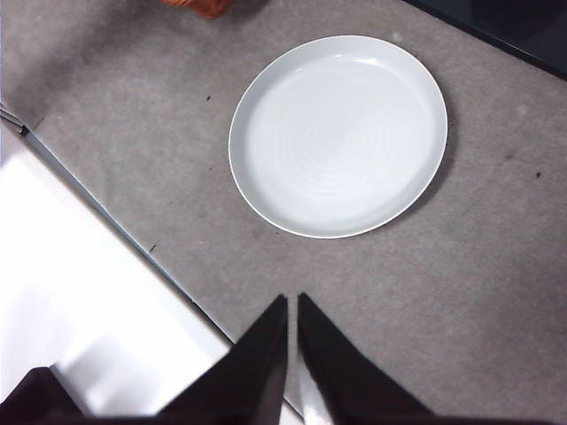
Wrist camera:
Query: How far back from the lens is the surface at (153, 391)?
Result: Approx. 34.0 centimeters.
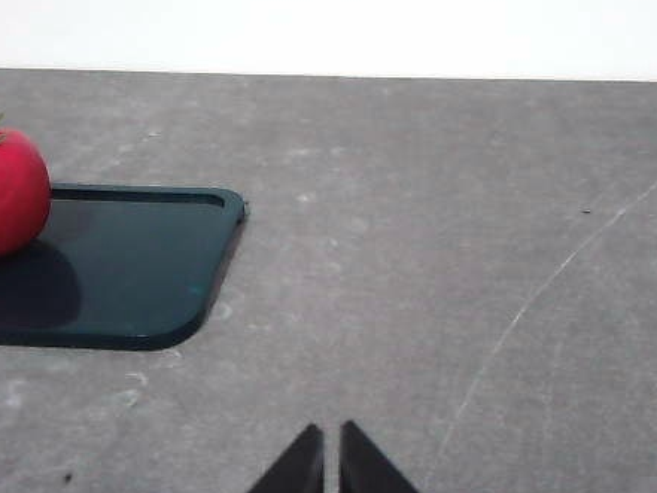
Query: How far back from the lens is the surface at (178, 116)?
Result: Approx. 59.8 centimeters.
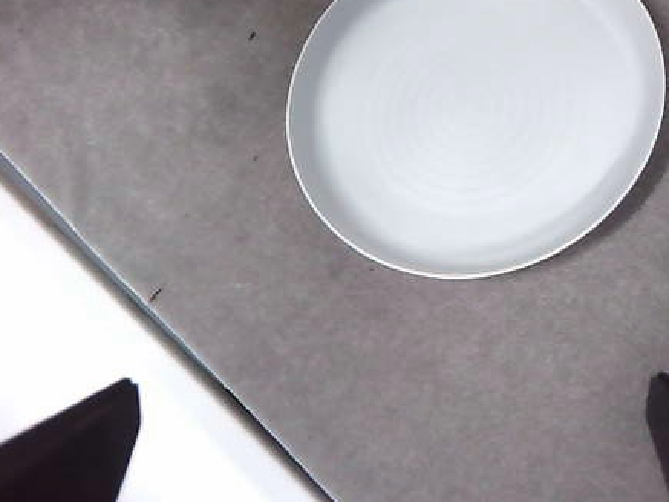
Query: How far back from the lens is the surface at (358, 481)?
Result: Approx. 32.5 centimeters.
